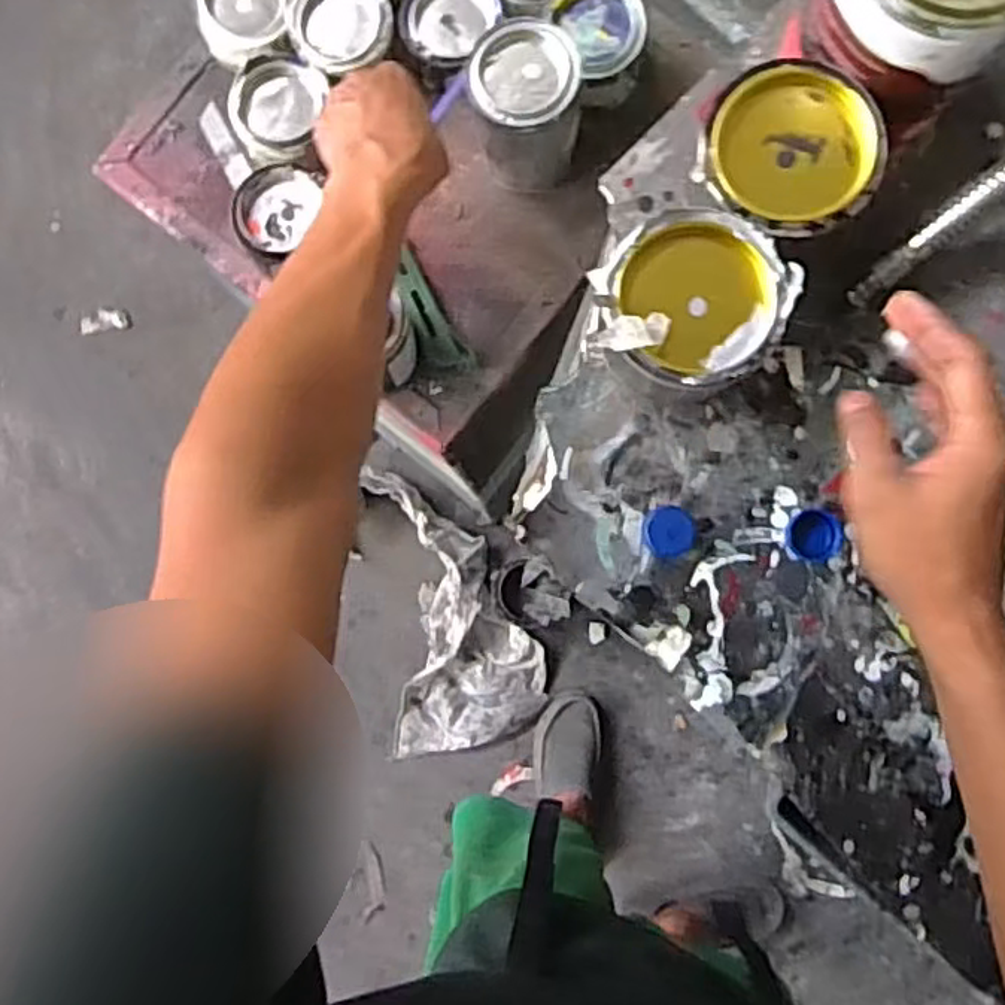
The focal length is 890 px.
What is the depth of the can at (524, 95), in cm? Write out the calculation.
Edges: (523, 18), (523, 192)
Real span ≈ 12.2 cm
Apparent span = 192 − 18 = 174 px
Distance from the camera = focal length × real span / apparent span = 890 × 12.2 / 174 = 62.4 cm
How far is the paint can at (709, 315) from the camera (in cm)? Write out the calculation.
Edges: (624, 370), (763, 232)
Real span ≈ 11.5 cm
Apparent span = √((763 − 624)² + (370 − 232)²) = 196 px
Distance from the camera = focal length × real span / apparent span = 890 × 11.5 / 196 = 52.2 cm
